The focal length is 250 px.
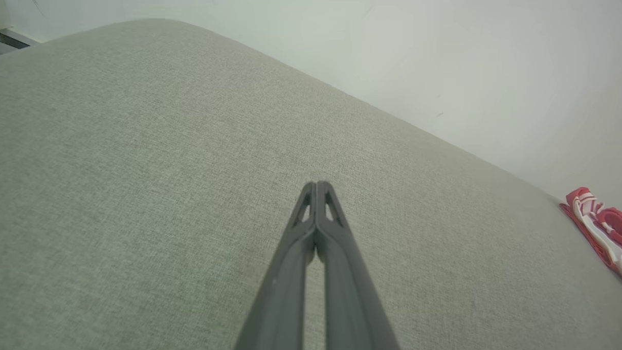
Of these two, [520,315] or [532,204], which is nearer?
[520,315]

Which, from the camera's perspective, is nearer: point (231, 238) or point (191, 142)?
point (231, 238)

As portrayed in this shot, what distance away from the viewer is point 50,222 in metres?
0.146

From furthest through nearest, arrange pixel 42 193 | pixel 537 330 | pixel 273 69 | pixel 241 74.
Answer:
pixel 273 69
pixel 241 74
pixel 537 330
pixel 42 193

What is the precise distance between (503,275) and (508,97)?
508mm

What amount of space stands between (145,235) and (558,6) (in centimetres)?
76.6

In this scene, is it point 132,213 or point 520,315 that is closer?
point 132,213

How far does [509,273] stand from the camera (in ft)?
0.838

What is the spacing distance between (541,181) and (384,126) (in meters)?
0.614

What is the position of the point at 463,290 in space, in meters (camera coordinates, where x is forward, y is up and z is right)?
(0.219, -0.105, 0.139)

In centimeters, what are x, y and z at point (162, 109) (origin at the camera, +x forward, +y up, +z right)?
(23.8, 6.2, -14.0)

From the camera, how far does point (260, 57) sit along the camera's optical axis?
0.426 m

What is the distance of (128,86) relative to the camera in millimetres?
247

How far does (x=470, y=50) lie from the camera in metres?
0.534

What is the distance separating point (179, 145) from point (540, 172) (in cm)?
87.5

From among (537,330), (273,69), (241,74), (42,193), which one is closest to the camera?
(42,193)

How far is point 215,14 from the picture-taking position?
572mm

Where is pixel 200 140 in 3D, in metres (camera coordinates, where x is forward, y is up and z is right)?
(0.227, 0.031, -0.099)

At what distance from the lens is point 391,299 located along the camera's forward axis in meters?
0.191

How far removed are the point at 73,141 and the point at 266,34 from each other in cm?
49.8

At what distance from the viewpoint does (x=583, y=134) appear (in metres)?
0.591

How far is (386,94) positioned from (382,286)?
0.524m

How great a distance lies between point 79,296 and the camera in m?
0.131
